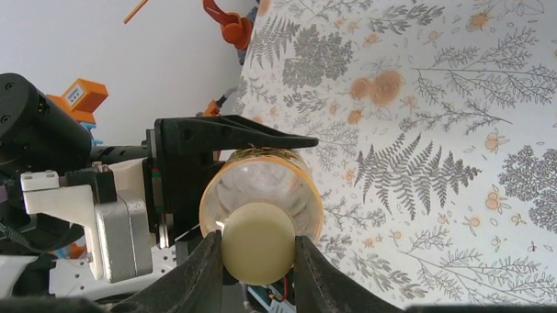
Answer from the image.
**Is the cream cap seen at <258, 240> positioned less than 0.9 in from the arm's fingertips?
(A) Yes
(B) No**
A

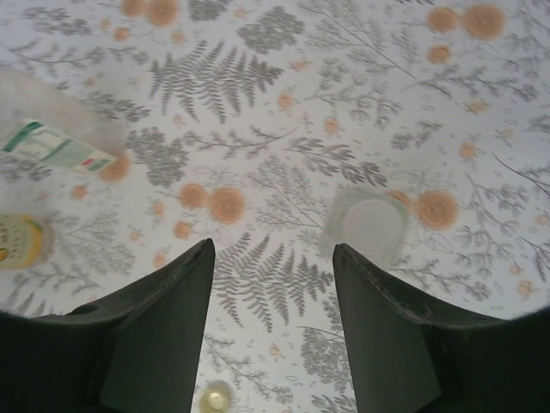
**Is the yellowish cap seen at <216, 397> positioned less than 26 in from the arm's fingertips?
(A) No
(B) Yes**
B

